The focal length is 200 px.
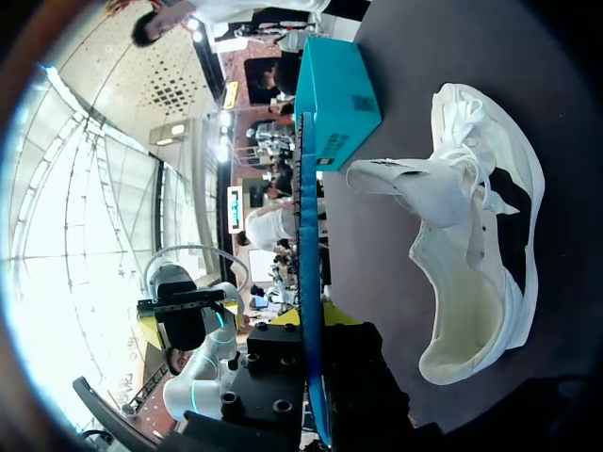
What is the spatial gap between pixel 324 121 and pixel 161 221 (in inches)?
279.27

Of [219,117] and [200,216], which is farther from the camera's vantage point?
[200,216]

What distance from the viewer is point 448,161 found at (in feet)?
0.381

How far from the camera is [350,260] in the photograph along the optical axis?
650 millimetres

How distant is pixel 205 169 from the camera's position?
5703 millimetres

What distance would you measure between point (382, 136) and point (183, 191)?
6777 millimetres

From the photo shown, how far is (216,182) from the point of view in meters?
6.100

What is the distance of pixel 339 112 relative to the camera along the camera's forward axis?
33.4 cm

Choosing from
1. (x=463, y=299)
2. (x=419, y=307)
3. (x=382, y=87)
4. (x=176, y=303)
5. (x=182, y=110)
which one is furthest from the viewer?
(x=182, y=110)

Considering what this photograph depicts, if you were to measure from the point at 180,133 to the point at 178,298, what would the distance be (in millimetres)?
6922

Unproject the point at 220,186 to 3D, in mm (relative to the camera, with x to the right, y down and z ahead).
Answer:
(-3253, -1547, 6191)

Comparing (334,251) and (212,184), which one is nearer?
(334,251)

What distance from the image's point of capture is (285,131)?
13.112 ft

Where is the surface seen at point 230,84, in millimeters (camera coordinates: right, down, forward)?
(-2588, -4501, 4404)

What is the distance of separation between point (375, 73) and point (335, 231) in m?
0.584

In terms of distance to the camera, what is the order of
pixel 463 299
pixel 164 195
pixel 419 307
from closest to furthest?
pixel 463 299, pixel 419 307, pixel 164 195

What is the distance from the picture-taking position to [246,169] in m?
6.125

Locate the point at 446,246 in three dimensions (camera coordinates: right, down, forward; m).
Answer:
(0.108, 0.012, 0.138)

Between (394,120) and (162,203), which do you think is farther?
(162,203)

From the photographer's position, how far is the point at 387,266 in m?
0.406

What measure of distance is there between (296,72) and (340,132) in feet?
5.715

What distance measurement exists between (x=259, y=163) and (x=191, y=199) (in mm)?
2554

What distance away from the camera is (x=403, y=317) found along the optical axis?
340 millimetres
